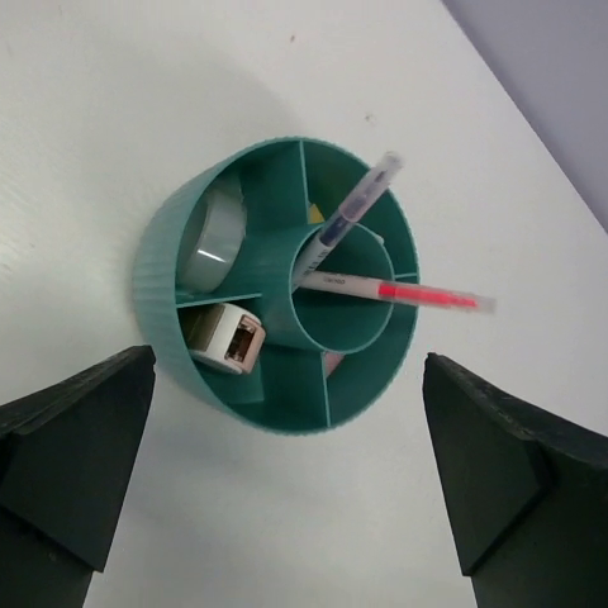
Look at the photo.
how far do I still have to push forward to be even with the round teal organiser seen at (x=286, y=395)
approximately 6 centimetres
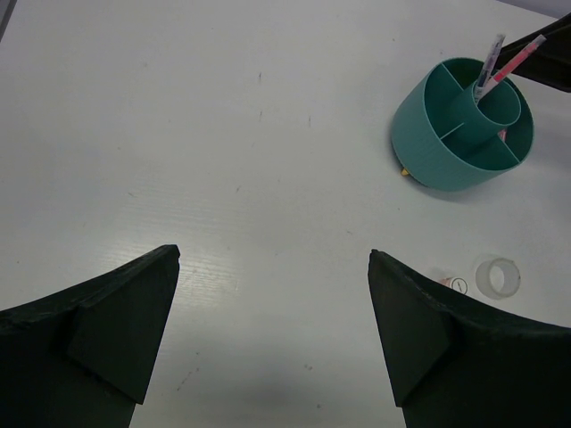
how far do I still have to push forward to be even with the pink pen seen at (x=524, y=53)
approximately 27 centimetres
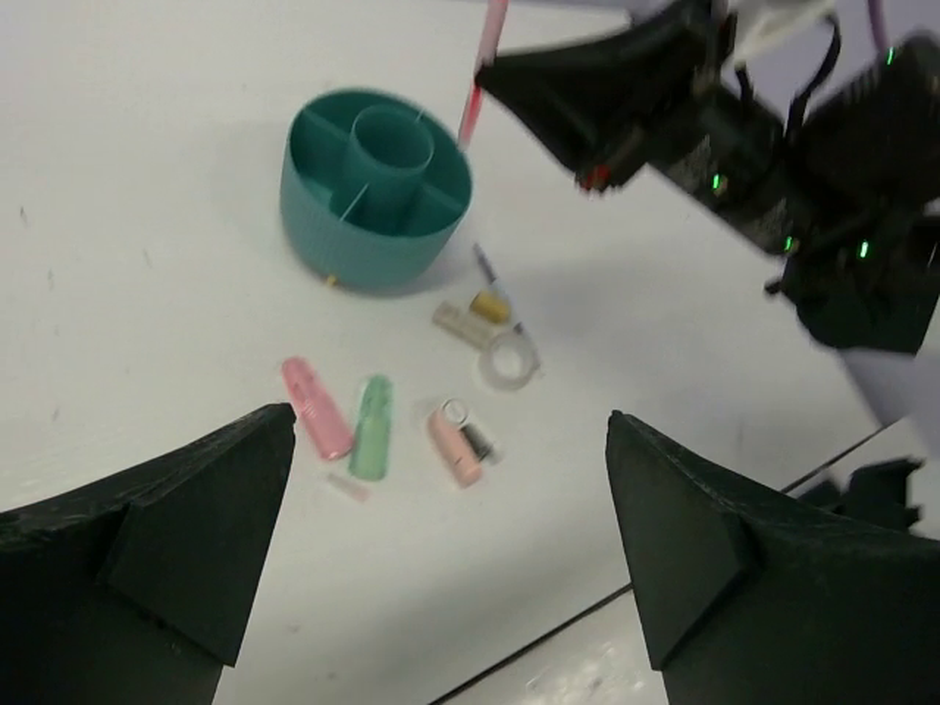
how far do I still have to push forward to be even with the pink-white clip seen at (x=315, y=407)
approximately 16 centimetres
